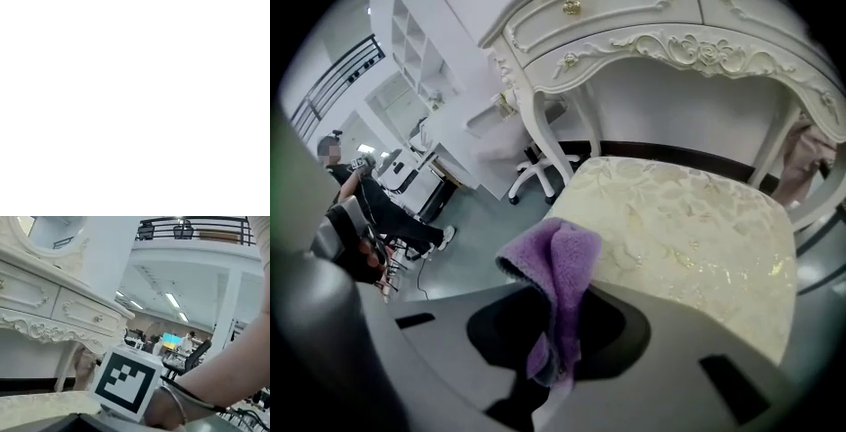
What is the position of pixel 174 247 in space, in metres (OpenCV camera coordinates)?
(0.869, -1.516, 3.039)

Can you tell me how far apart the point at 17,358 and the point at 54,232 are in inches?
32.80

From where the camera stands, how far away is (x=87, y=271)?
0.969m

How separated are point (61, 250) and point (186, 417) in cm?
93.0

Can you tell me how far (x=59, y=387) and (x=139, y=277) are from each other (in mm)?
4125

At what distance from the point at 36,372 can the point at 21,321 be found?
696mm

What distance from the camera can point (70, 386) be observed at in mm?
1095

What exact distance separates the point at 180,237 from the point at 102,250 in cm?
296.7

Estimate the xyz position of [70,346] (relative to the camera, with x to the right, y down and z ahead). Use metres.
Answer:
(-0.454, 0.160, 0.973)

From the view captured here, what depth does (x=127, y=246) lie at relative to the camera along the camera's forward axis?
1.334 m

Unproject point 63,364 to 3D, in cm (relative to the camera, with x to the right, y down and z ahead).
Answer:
(-50.3, 30.5, 96.4)

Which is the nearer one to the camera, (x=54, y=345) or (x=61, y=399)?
(x=61, y=399)

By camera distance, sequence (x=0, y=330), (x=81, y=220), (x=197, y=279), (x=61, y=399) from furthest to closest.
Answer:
(x=197, y=279) > (x=81, y=220) > (x=0, y=330) > (x=61, y=399)

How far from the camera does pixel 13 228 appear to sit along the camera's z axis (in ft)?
1.593

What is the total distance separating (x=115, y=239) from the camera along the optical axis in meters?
1.160

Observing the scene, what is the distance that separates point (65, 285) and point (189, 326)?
684.6cm

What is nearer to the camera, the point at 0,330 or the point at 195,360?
the point at 0,330

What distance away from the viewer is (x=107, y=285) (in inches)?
47.07

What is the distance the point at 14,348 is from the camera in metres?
0.659

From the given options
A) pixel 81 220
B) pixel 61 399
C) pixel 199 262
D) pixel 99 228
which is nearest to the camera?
pixel 61 399

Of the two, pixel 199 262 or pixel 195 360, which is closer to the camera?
pixel 195 360

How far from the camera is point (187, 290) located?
14.965 feet

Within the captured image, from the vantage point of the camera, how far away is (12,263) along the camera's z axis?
27.1cm
